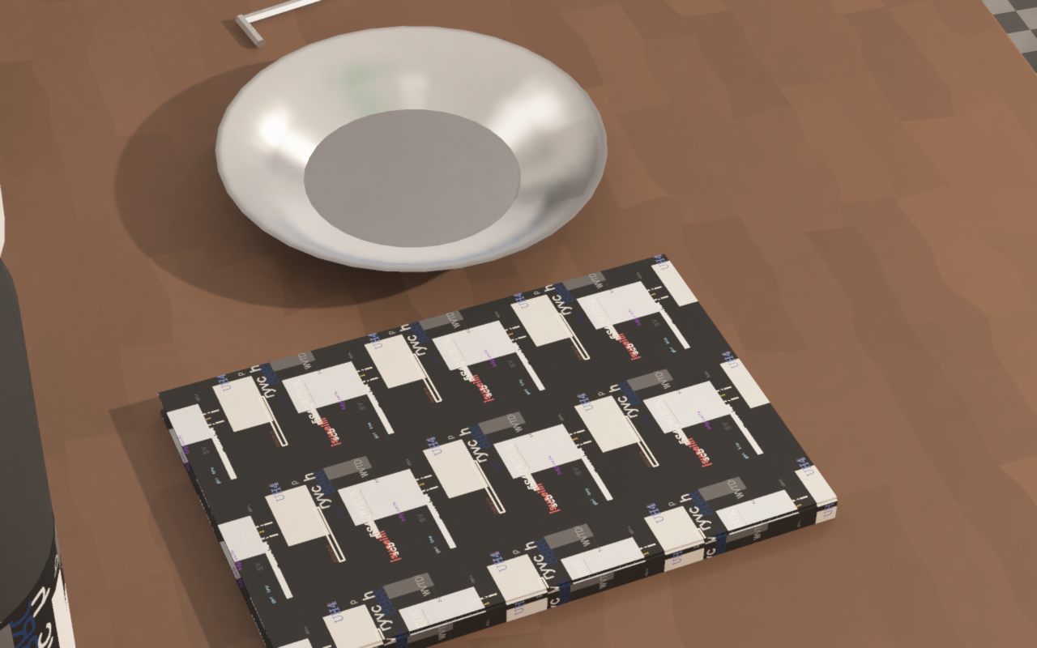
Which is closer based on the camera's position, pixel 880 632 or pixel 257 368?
pixel 880 632

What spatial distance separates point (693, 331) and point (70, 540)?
0.242 m

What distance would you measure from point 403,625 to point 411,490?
61 mm

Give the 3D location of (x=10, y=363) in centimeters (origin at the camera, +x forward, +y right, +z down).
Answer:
(58.2, -12.1, 0.9)

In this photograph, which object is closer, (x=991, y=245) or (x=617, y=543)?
(x=617, y=543)

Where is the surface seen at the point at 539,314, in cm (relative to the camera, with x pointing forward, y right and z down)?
(91.9, 0.8, -0.4)

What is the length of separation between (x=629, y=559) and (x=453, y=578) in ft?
0.198

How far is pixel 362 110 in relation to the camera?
3.329 feet

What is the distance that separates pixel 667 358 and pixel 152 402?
190 mm

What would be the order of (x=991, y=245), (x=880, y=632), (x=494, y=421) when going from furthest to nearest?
(x=991, y=245), (x=494, y=421), (x=880, y=632)

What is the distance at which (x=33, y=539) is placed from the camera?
2.029 feet

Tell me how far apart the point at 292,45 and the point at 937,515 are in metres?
0.366

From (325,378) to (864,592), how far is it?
0.210 m

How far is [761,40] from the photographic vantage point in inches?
41.92

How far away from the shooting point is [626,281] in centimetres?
93.3

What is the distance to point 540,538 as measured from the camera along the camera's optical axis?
83.6 centimetres

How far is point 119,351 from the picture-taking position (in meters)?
0.914

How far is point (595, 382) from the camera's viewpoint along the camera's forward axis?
0.892 m

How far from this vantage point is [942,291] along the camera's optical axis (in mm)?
947

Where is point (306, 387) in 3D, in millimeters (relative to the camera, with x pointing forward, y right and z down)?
(888, -77, 23)

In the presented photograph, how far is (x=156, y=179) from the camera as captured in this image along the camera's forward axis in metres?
0.988

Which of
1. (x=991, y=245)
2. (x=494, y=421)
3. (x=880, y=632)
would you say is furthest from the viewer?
(x=991, y=245)
